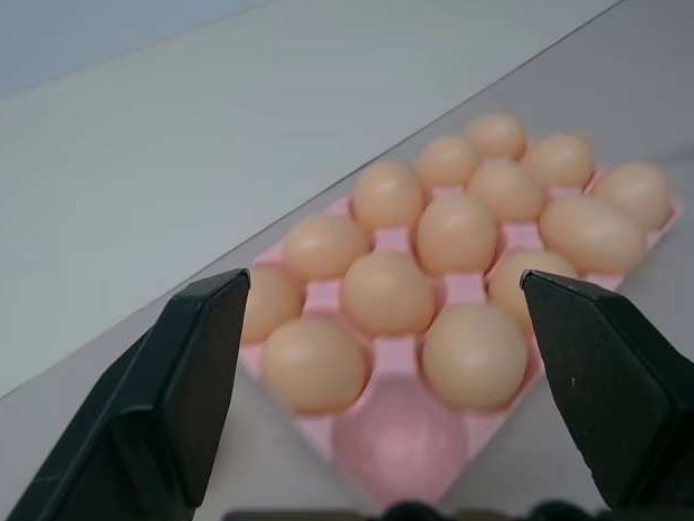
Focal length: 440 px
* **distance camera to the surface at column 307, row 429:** 162mm
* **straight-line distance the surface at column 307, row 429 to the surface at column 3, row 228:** 285mm
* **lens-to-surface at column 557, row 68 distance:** 420mm
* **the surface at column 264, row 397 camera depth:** 206mm
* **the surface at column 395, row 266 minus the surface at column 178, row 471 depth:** 127mm
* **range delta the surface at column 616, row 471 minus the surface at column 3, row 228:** -238mm
